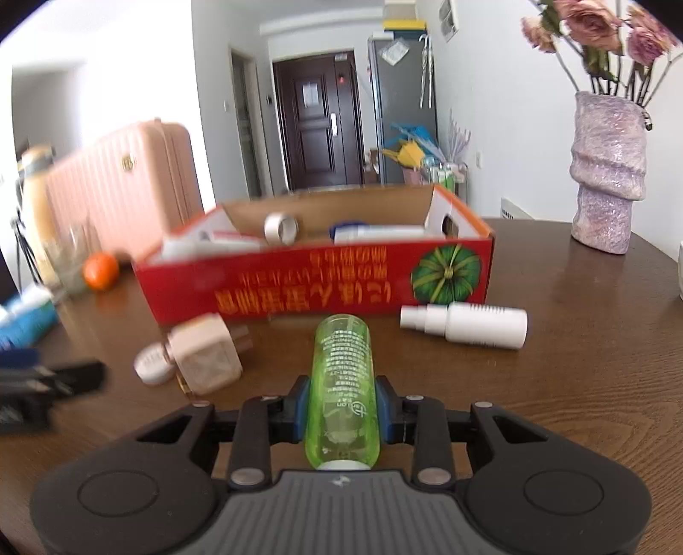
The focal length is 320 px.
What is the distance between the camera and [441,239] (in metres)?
0.230

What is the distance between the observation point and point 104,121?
6.800 ft

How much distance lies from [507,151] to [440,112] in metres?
1.486

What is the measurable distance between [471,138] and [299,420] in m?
1.989

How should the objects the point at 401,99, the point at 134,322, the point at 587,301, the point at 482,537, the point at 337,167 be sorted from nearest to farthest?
1. the point at 482,537
2. the point at 587,301
3. the point at 134,322
4. the point at 401,99
5. the point at 337,167

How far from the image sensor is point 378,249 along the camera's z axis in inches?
9.30

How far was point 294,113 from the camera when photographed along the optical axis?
3.953 m

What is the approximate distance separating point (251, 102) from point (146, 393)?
13.678 ft

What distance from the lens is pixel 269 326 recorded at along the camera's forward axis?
0.905 feet

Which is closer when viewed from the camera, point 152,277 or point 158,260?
point 152,277

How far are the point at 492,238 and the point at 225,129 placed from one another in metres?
3.196

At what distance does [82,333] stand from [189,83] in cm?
272.4

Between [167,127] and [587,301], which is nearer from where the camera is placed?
[587,301]

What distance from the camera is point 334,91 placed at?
12.242ft

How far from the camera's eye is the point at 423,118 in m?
2.439

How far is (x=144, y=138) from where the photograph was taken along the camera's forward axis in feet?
1.162

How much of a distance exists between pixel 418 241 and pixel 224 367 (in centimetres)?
16.9

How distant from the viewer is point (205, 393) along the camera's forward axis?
0.695 feet

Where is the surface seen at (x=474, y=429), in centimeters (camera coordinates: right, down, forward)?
(3.8, 3.5, 8.1)

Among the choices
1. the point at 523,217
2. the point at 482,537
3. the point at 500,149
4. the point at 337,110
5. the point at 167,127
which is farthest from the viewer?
the point at 337,110

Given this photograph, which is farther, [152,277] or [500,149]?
[500,149]

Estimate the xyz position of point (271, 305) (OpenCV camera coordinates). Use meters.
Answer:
(-0.062, -0.003, 0.273)

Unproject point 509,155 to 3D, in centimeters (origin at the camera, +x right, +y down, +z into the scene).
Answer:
(72.5, -66.3, 112.2)
